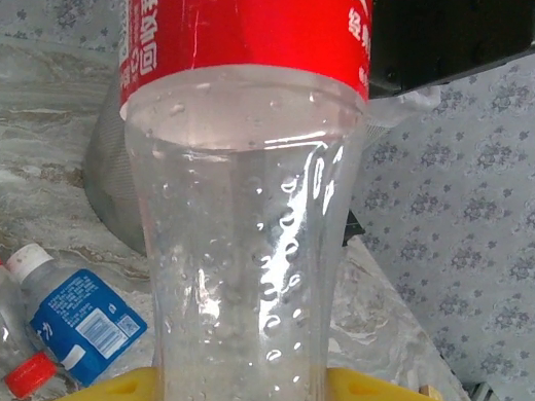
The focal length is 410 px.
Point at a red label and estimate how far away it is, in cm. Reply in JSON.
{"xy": [317, 33], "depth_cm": 7.2}
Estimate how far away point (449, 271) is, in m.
0.700
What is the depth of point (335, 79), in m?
0.075
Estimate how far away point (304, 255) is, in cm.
8.0
